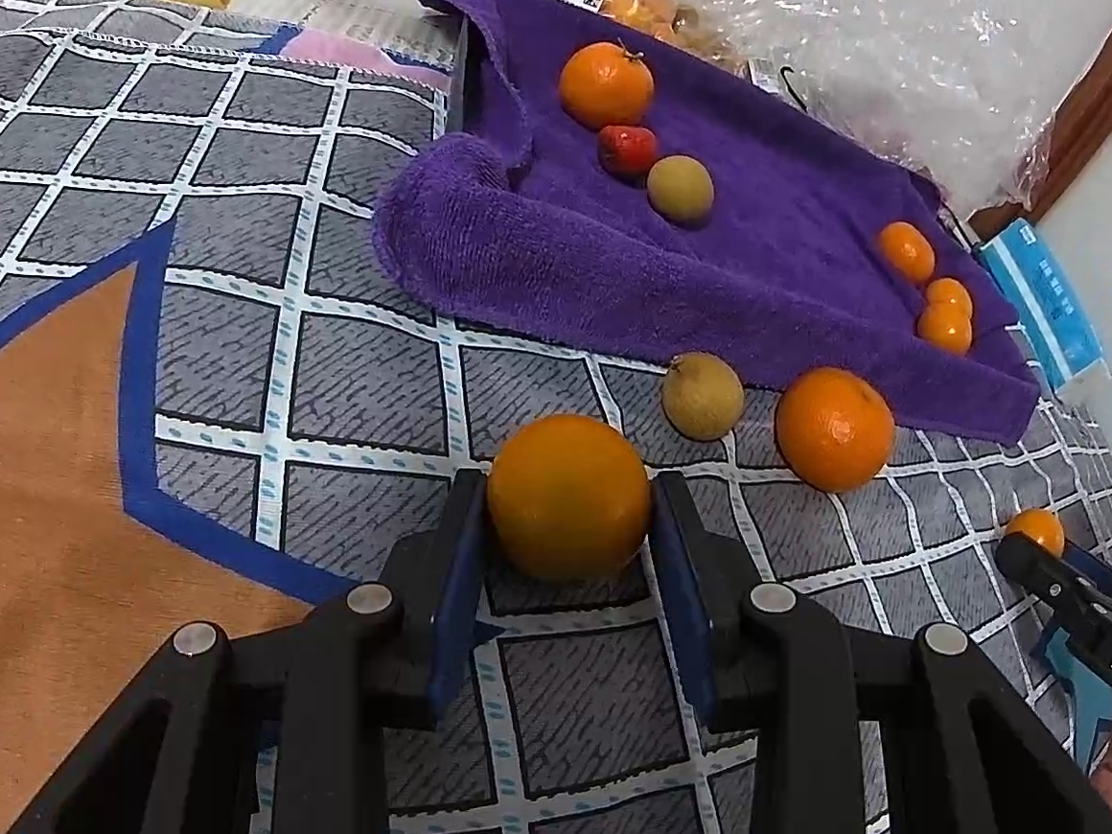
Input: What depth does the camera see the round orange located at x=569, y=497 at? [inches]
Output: Looks like 4.0 inches.
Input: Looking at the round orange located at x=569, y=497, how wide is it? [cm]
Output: Roughly 3.1 centimeters.
